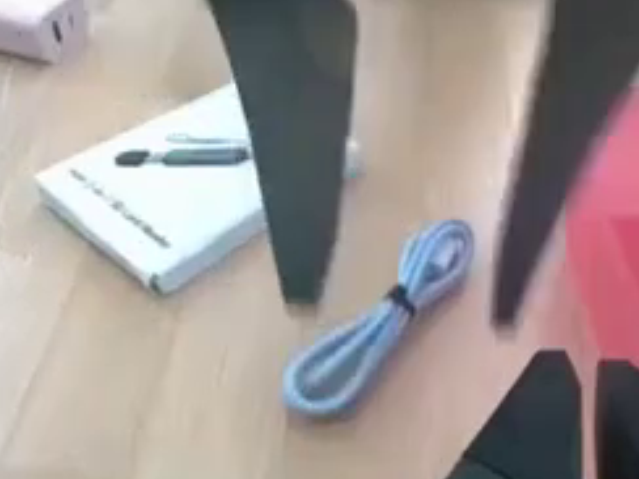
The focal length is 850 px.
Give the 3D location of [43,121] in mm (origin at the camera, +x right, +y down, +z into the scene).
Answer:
(-132, -58, 466)

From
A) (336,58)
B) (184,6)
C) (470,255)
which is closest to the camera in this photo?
(336,58)

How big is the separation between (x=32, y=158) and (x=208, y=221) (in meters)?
0.109

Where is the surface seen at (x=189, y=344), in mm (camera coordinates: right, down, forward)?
(-48, 41, 352)

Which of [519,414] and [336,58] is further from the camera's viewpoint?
[336,58]

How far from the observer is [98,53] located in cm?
51.3

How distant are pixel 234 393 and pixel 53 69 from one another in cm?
24.7

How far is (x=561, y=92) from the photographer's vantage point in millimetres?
160

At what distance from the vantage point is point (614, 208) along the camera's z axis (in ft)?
1.266

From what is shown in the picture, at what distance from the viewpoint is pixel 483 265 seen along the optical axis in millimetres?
374

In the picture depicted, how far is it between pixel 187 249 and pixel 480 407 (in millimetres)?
138

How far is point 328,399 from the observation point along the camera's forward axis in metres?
0.319

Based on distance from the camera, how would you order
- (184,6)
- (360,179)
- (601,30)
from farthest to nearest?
(184,6) > (360,179) > (601,30)

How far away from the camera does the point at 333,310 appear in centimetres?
36.0

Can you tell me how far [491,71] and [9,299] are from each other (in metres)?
0.274

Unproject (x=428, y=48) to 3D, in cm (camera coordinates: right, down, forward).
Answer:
(6.5, -11.3, 50.8)

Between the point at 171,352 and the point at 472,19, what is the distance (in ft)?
0.975

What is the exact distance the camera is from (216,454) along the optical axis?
1.031ft

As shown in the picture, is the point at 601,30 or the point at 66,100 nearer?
the point at 601,30

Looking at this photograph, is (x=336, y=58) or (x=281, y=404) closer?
(x=336, y=58)

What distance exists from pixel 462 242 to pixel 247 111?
8.25 inches

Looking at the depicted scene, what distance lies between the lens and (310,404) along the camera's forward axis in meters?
0.314

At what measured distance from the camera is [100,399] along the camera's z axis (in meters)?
0.336
